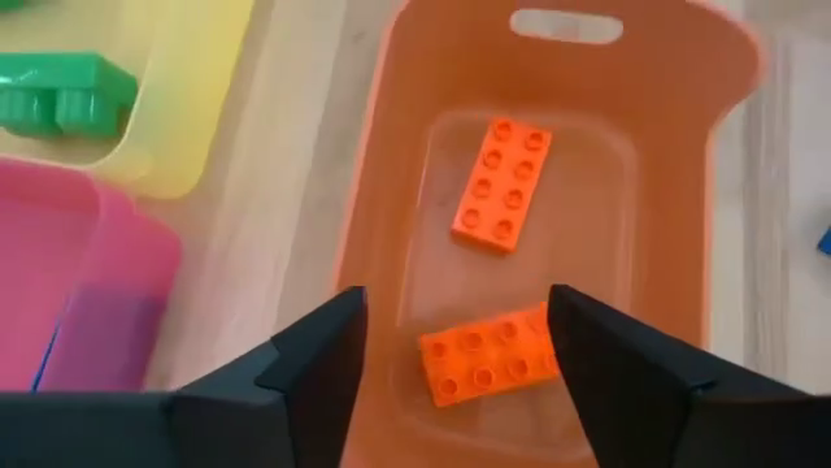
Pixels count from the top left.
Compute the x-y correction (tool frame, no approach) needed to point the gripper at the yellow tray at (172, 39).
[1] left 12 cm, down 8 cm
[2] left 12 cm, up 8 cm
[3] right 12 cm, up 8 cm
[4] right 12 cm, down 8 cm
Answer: 2
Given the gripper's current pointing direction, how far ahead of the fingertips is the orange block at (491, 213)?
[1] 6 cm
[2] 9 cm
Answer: 2
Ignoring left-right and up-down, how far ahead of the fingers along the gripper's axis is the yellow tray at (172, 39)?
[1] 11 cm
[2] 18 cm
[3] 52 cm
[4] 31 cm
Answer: 1
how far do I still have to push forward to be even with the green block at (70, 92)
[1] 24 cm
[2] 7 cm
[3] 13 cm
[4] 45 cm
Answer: 3
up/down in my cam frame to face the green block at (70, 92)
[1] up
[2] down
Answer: 1
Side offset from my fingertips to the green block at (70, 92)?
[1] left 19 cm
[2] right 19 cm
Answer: 1
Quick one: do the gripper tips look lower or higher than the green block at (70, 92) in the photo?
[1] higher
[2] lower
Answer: 2
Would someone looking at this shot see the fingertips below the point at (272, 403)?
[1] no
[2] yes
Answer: 1
